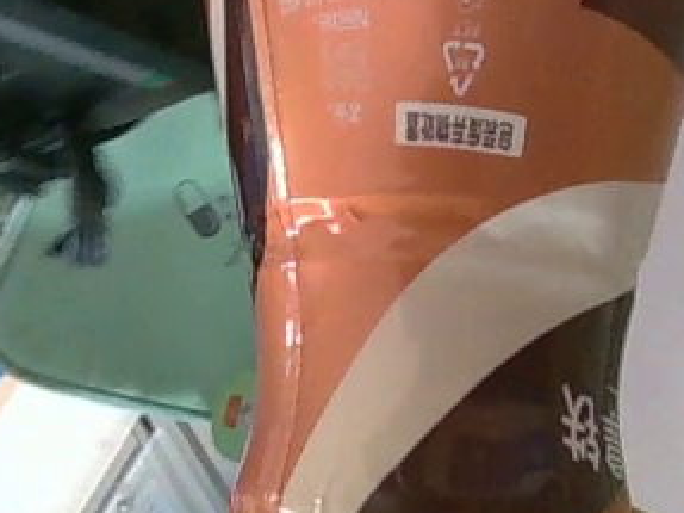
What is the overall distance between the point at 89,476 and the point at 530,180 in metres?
0.760

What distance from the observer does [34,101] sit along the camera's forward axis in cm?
18.0

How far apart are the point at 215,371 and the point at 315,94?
54.4 cm

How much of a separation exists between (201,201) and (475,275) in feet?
1.675

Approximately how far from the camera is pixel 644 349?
0.473 meters

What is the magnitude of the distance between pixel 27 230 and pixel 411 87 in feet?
1.562

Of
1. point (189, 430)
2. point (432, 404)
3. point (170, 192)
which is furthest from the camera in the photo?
point (189, 430)

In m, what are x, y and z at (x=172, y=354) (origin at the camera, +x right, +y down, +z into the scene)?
(-0.103, 0.060, 0.588)

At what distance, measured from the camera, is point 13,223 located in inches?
20.15

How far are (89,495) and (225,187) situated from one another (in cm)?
34.2

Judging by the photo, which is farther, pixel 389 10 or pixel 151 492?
pixel 151 492

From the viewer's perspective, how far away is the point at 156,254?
0.566 m

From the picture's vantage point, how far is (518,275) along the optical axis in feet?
0.242

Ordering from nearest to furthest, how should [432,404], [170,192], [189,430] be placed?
[432,404] < [170,192] < [189,430]

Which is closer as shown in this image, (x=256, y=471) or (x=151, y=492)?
(x=256, y=471)

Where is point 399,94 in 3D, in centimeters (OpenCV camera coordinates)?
(0.5, -1.3, 7.3)

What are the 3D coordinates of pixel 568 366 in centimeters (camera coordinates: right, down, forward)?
(1.9, 0.9, 7.6)

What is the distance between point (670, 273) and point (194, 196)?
27.9 centimetres

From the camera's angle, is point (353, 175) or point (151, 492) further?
point (151, 492)

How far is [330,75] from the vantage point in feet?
0.248

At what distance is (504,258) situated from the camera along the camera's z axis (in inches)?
2.89

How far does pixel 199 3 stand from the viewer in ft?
0.503

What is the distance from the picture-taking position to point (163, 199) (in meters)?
0.560
